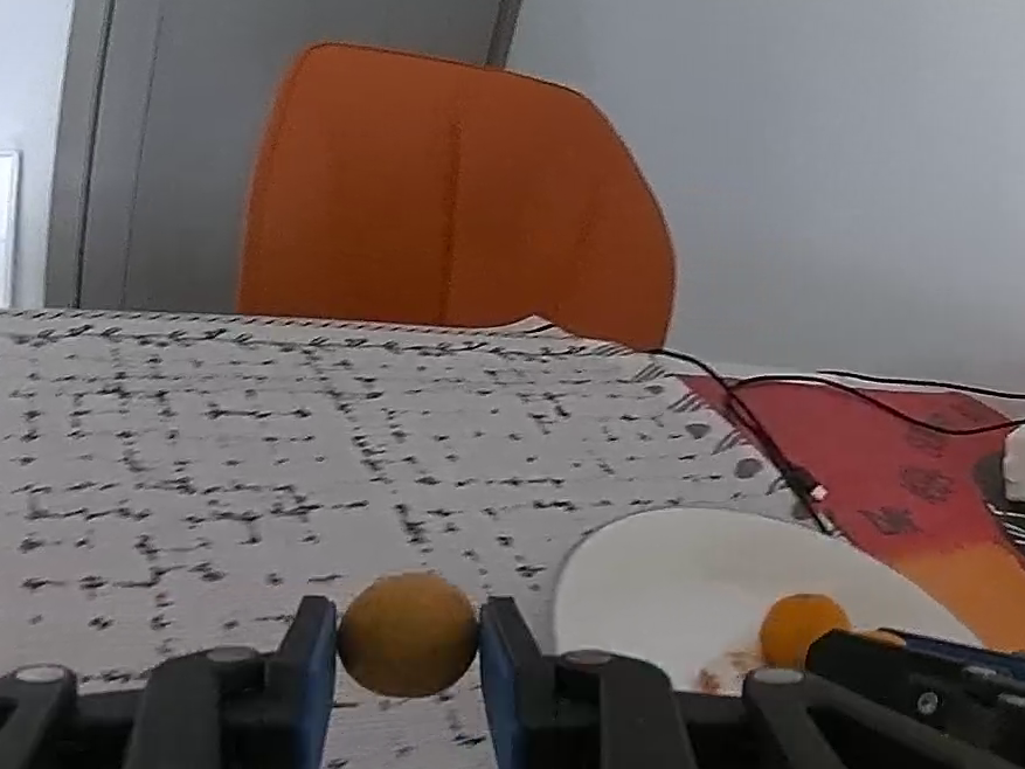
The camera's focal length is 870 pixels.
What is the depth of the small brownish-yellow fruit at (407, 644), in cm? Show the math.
True span ≈ 2.1 cm
Endpoints: (407, 574), (407, 695)
Apparent span = 695 - 574 = 121 px
Distance = focal length * true span / apparent span = 870 * 2.1 / 121 = 15.1 cm
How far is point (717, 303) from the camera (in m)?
1.22
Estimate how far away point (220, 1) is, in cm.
147.4
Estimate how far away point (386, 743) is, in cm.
25.8
